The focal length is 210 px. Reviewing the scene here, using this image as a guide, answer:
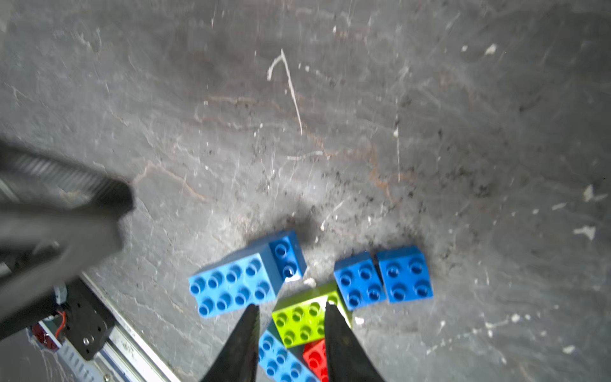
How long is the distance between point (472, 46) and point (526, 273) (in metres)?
0.16

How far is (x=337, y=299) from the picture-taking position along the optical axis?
17.4cm

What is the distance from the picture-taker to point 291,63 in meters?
0.18

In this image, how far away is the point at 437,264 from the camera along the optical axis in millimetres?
171

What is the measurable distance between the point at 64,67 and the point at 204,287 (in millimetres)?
302

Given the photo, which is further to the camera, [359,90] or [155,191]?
[155,191]

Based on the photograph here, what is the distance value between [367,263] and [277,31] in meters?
0.20

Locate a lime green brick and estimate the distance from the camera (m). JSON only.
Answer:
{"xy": [305, 317], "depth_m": 0.182}

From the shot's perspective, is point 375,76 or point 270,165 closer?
point 375,76

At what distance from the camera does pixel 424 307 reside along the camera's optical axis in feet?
0.58

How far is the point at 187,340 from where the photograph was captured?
0.790ft

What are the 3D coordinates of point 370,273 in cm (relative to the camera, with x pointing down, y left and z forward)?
(5.7, -5.7, 16.1)

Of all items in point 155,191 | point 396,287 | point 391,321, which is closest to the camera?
point 396,287

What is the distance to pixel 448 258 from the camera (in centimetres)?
16.8

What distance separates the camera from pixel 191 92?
0.21 meters

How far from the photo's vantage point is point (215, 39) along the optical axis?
0.657ft

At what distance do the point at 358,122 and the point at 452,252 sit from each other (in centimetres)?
12.1

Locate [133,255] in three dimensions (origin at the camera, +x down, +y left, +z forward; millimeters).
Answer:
(69, 189, 250)
